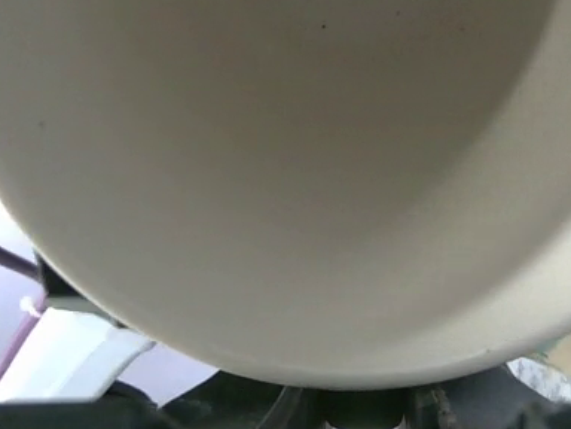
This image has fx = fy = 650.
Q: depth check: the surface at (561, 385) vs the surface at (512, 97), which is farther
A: The surface at (561, 385).
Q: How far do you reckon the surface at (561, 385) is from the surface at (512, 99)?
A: 55.5 centimeters.
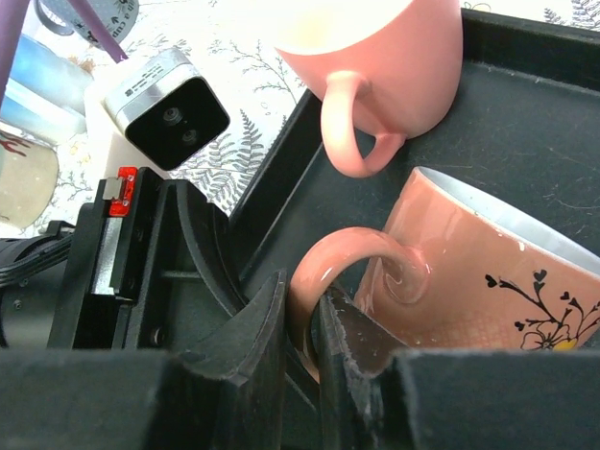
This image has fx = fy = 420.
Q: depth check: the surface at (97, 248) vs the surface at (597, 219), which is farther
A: The surface at (597, 219).
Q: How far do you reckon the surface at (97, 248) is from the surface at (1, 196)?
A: 31.9 centimeters.
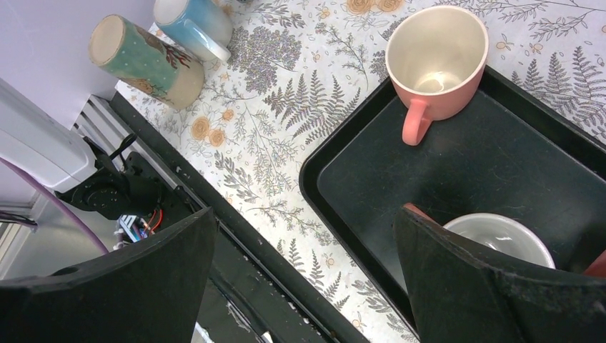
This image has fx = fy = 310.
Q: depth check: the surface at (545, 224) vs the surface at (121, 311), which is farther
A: The surface at (545, 224).
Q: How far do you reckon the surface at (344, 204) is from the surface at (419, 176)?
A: 9.3 centimeters.
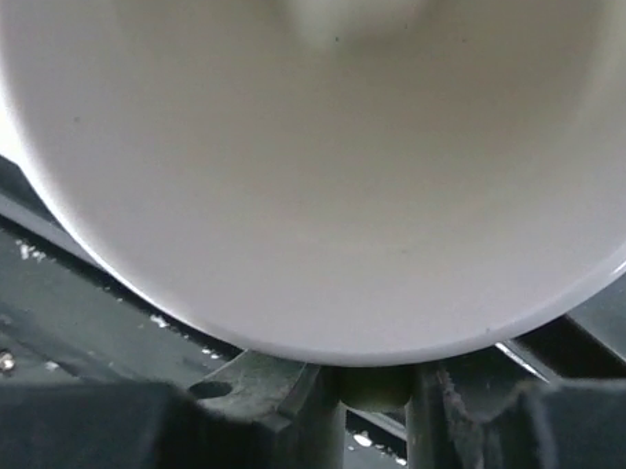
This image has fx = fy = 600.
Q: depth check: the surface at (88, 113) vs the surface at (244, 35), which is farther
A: The surface at (244, 35).
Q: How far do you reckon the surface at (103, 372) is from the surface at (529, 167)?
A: 29.4 centimeters.
